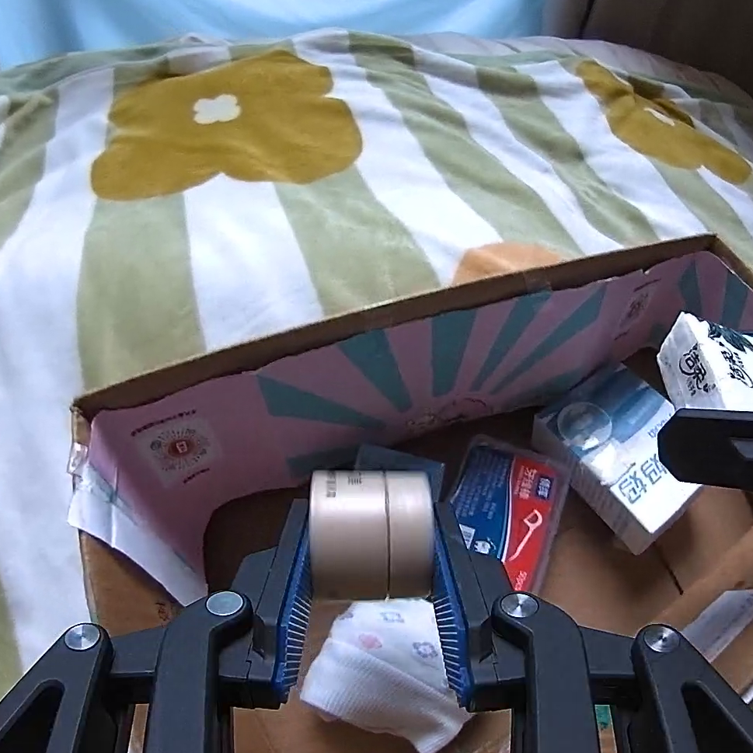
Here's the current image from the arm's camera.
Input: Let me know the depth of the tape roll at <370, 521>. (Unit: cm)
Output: Along the camera's viewing axis, the tape roll at <370, 521> is 10.7 cm out.
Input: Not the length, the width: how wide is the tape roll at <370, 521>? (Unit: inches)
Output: The width of the tape roll at <370, 521> is 1.1 in.
